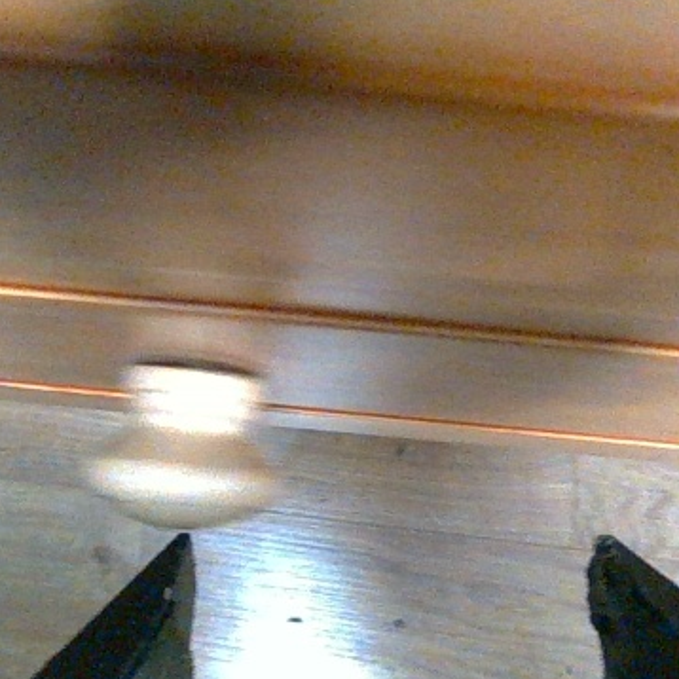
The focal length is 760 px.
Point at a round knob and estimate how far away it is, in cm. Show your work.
Pixel: (186, 446)
Opposite edges: (179, 528), (184, 361)
Size in the image = √((184 − 179)² + (528 − 361)²) = 167 px
Real size ≈ 2.2 cm
Distance from the camera = focal length × real size ÷ size in the image = 760 × 2.2 ÷ 167 = 10.0 cm
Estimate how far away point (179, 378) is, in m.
0.092
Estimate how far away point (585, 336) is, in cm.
8.6
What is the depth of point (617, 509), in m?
0.422
